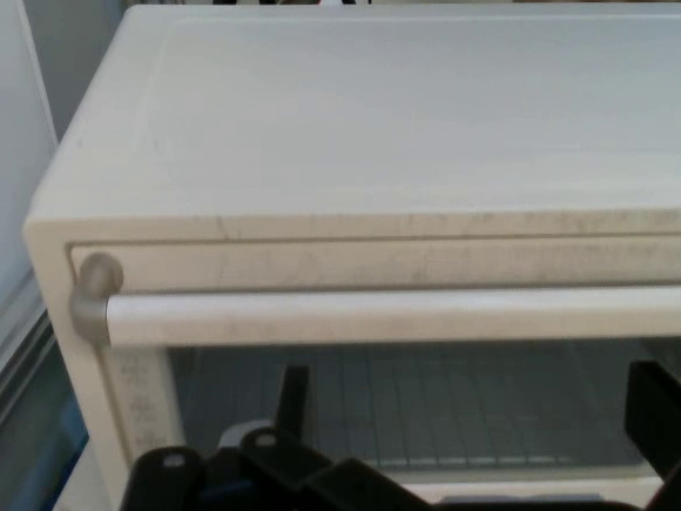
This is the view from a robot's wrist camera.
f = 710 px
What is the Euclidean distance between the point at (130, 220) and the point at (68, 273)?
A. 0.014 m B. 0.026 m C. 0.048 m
C. 0.048 m
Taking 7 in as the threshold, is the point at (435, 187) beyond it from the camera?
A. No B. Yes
B. Yes
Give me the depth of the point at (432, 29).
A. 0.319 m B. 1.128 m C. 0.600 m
C. 0.600 m
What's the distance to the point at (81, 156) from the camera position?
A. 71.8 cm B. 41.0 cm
B. 41.0 cm
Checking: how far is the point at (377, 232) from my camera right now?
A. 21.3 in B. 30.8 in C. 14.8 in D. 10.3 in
C. 14.8 in
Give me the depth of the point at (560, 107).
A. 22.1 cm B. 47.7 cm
B. 47.7 cm
